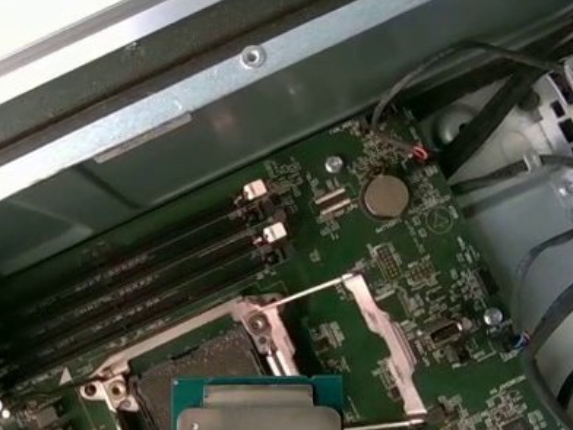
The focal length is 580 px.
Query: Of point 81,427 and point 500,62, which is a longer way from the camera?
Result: Point 500,62
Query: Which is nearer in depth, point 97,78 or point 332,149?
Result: Point 97,78
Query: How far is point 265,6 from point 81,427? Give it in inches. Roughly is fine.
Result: ~8 inches
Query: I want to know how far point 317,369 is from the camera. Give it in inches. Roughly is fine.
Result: ~10 inches
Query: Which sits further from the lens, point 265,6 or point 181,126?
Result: Point 181,126
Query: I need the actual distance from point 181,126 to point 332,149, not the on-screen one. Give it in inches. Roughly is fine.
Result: ~5 inches
